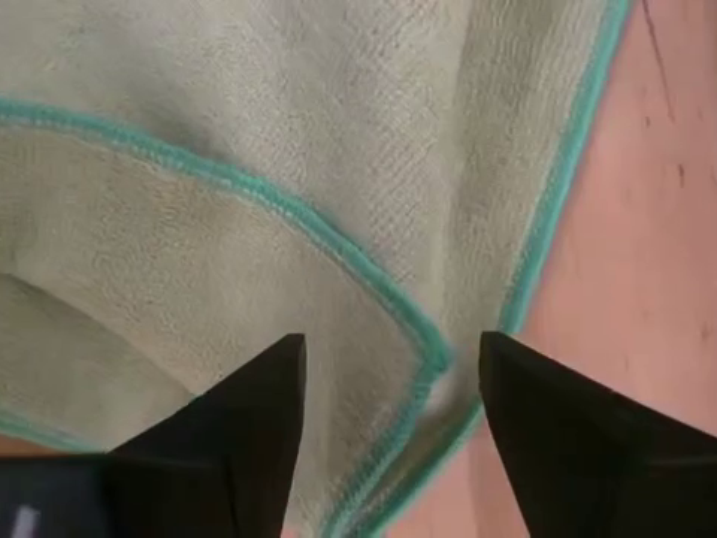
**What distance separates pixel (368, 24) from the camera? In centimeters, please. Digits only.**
13.5

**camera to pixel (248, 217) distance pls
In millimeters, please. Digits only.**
143

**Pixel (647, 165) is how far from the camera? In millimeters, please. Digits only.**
125

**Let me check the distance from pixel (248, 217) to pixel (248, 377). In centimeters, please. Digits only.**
7.1

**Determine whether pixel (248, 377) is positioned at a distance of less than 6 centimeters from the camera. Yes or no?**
no

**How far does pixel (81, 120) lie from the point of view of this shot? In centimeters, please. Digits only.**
14.6

